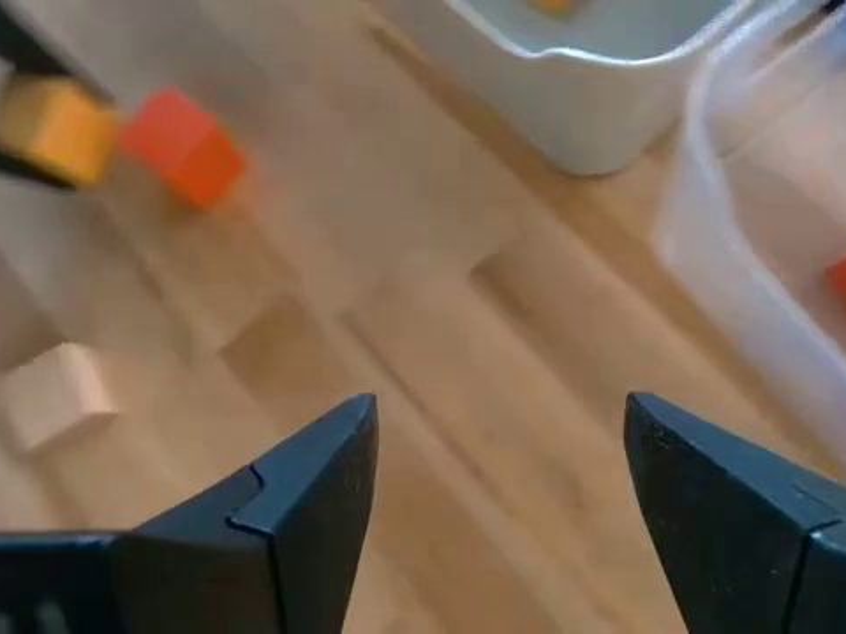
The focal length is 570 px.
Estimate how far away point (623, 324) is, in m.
0.21
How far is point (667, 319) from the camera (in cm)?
20.7
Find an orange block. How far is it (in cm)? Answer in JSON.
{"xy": [173, 138], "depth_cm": 21.2}
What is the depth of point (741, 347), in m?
0.20
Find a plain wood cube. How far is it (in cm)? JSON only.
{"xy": [57, 397], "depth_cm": 21.2}
